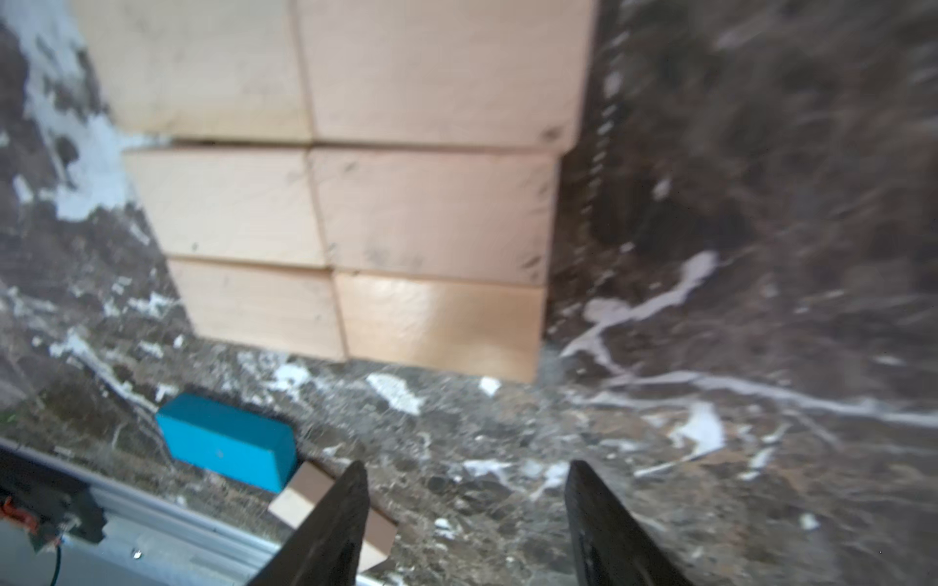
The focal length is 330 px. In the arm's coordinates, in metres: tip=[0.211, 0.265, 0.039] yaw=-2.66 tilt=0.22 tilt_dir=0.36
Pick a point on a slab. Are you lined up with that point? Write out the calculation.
Slab: pixel (356, 202)
Where the gripper would land: (485, 402)
Offset right in the image ≈ -0.032 m
Offset up in the image ≈ 0.070 m
Image right, in the arm's axes = (cos(yaw), sin(yaw)) = (cos(-2.66), sin(-2.66)) = (-0.886, -0.463)
Image up, in the arm's axes = (-sin(yaw), cos(yaw)) = (0.463, -0.886)
Move = offset right * image right + offset up * image up = -0.032 * (-0.886, -0.463) + 0.070 * (0.463, -0.886) = (0.061, -0.047) m
Goal = tip + move = (0.211, 0.265) + (0.061, -0.047) = (0.272, 0.218) m
Distance to move = sqrt(0.061^2 + (-0.047)^2) = 0.077 m
Lined up (within 0.02 m)? 0.077 >= 0.02, so no
